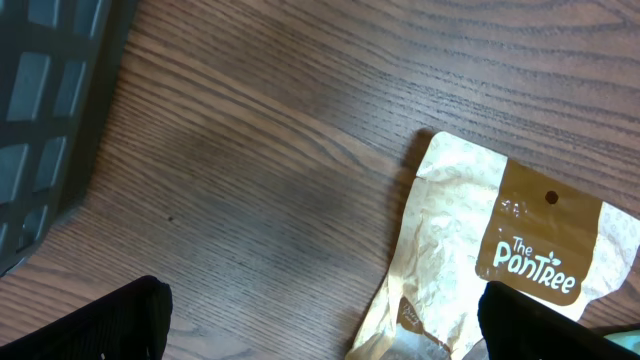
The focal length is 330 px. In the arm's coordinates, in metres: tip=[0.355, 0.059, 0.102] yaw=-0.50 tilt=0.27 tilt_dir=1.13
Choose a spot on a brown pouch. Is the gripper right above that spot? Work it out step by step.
Brown pouch: at (501, 225)
Where the gripper would land: (322, 202)
Gap right in the image: about 0.096 m
Gap up in the image: about -0.003 m
Image right, in the arm's axes = (cos(yaw), sin(yaw)) = (cos(-0.50), sin(-0.50)) = (0.878, -0.479)
Image up, in the arm's axes = (-sin(yaw), cos(yaw)) = (0.479, 0.878)
Move = gap right * image right + gap up * image up = 0.096 * (0.878, -0.479) + (-0.003) * (0.479, 0.878) = (0.083, -0.049) m
New position = tip + move = (0.355, 0.059) + (0.083, -0.049) = (0.438, 0.010) m
Distance to move = sqrt(0.083^2 + (-0.049)^2) = 0.096 m
Lined up (within 0.02 m)? 0.096 >= 0.02, so no
